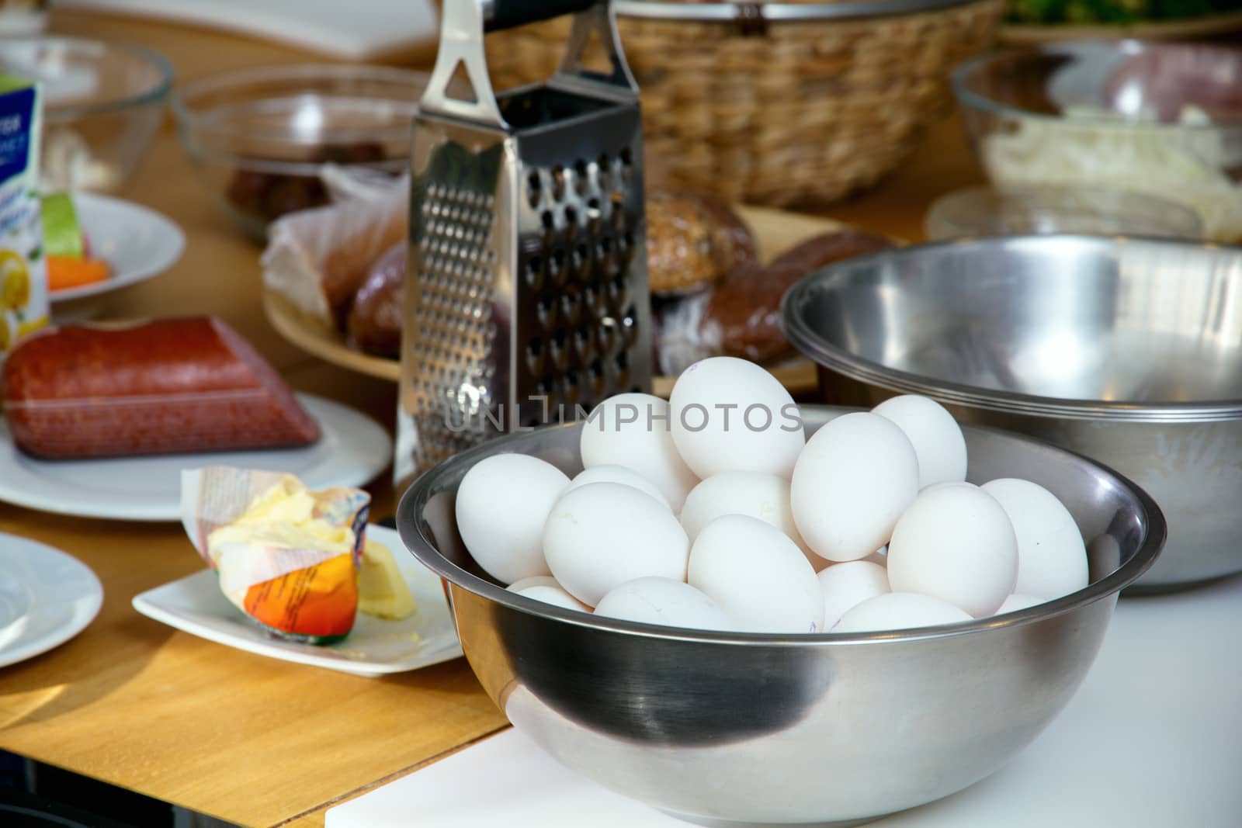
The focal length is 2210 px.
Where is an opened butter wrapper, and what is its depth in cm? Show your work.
Location: (279, 548)
Opposite edges: (184, 471), (355, 612)
Apparent span = √((355 - 184)² + (612 - 471)²) = 222 px
Real span ≈ 9.8 cm
Distance from the camera = focal length · real span / apparent span = 2210 · 9.8 / 222 = 97.6 cm
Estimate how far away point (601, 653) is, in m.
0.795
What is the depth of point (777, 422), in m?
0.899
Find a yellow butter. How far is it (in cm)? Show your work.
Location: (282, 524)
Opposite edges: (208, 535), (349, 528)
Apparent span = √((349 - 208)² + (535 - 528)²) = 141 px
Real span ≈ 6.3 cm
Distance from the camera = focal length · real span / apparent span = 2210 · 6.3 / 141 = 98.7 cm
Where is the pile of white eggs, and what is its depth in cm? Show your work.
Location: (769, 517)
Opposite edges: (456, 502), (1077, 531)
Apparent span = √((1077 - 456)² + (531 - 502)²) = 622 px
Real span ≈ 24.1 cm
Distance from the camera = focal length · real span / apparent span = 2210 · 24.1 / 622 = 85.6 cm
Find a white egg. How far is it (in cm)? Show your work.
Location: (854, 486)
Opposite edges: (823, 556), (881, 417)
Apparent span = √((881 - 823)² + (556 - 417)²) = 151 px
Real span ≈ 5.8 cm
Distance from the camera = focal length · real span / apparent span = 2210 · 5.8 / 151 = 84.9 cm
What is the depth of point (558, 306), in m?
1.066
